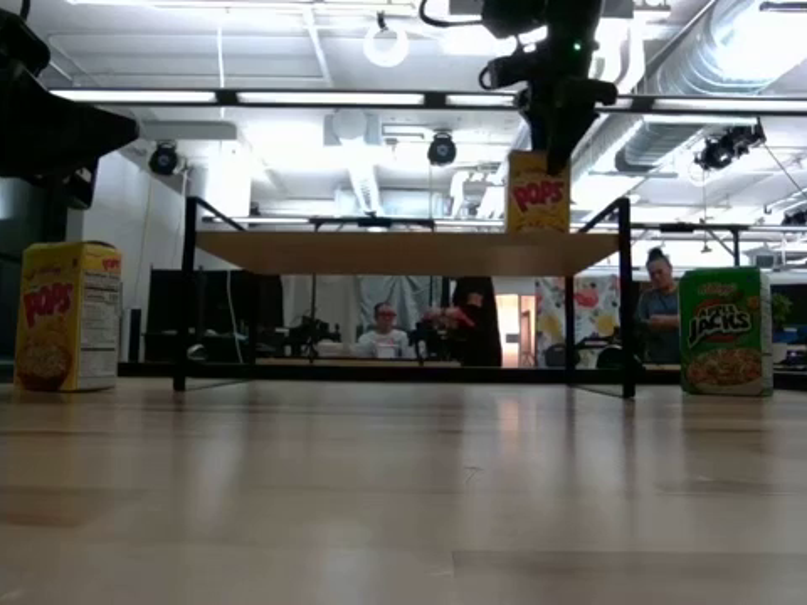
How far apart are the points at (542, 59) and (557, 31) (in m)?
0.034
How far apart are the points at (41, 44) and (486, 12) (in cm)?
45.8
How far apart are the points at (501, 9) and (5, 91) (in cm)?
50.2
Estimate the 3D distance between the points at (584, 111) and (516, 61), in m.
0.089
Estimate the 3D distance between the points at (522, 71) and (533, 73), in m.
0.013
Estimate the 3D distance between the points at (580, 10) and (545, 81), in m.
0.078
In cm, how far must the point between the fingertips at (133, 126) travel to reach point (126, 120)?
0.6
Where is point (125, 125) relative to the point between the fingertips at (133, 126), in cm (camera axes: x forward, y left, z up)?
-0.5, 0.3, -0.1
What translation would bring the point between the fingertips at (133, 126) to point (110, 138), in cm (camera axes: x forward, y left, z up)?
-0.4, 1.4, -0.9
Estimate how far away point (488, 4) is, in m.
0.638
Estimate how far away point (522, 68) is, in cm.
57.7
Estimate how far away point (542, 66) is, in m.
0.593
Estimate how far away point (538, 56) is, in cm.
59.4
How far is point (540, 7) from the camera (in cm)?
61.7
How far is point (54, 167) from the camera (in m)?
0.386
